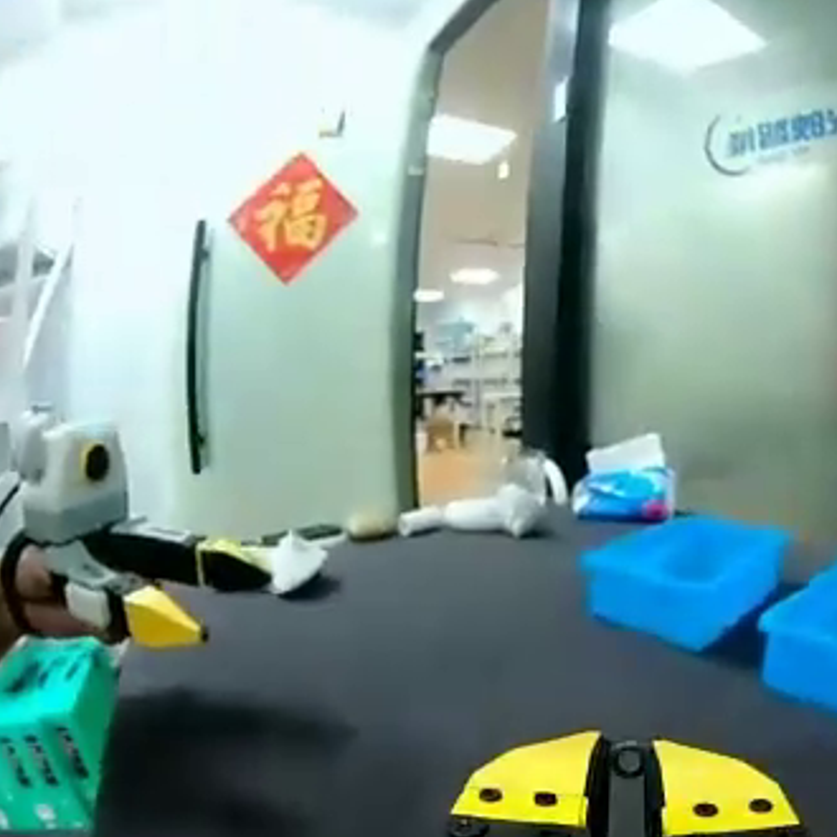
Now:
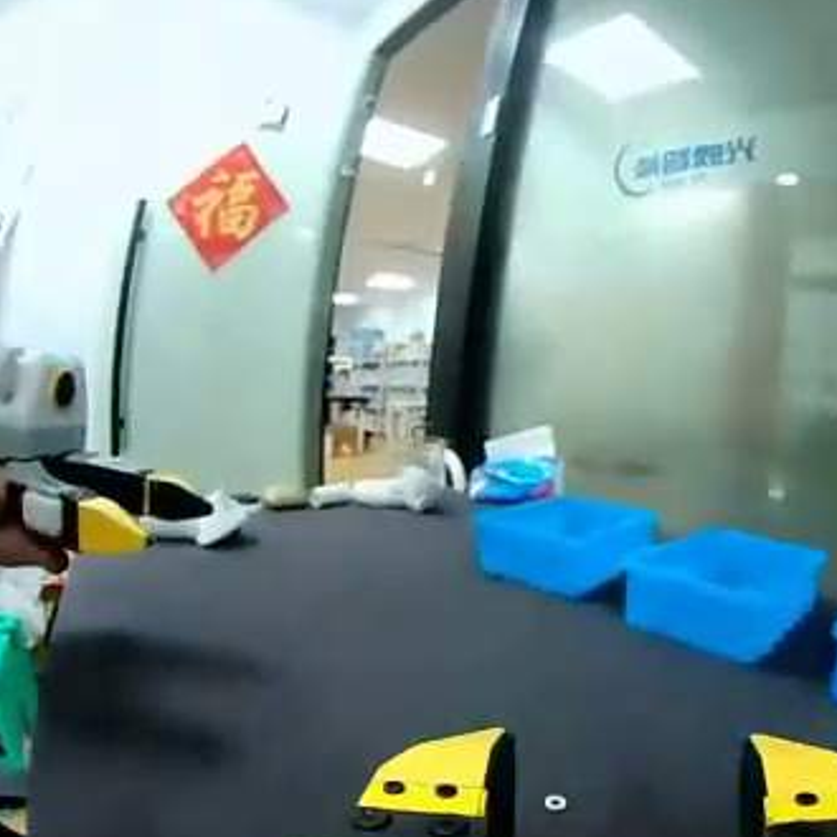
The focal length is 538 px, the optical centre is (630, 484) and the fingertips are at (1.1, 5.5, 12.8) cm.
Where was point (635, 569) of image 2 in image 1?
[774, 630]
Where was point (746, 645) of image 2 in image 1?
out of view
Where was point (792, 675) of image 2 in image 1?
out of view
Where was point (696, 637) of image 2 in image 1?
out of view
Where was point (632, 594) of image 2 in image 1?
[772, 657]
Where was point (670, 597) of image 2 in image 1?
[816, 661]
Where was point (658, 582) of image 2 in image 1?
[801, 643]
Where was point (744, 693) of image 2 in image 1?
out of view
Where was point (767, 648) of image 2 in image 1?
out of view
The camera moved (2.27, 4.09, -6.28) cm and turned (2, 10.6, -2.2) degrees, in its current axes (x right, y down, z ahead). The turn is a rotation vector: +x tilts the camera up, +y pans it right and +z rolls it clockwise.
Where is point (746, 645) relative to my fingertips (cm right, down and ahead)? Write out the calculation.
Same point in image 1: out of view, so can't triangulate
Depth ≈ 34.4 cm
Right of the camera ≈ 7.8 cm
Down from the camera ≈ 10.8 cm
Offset = (right, down, depth) - fingertips = (7.8, 10.8, 34.4) - (1.1, 5.5, 12.8) = (6.7, 5.3, 21.6) cm
Would closing now pinch that exact spot? no
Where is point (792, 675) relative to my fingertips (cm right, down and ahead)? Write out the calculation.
Same point in image 1: out of view, so can't triangulate
Depth ≈ 33.0 cm
Right of the camera ≈ 10.8 cm
Down from the camera ≈ 12.7 cm
Offset = (right, down, depth) - fingertips = (10.8, 12.7, 33.0) - (1.1, 5.5, 12.8) = (9.7, 7.2, 20.2) cm
Would closing now pinch that exact spot? no
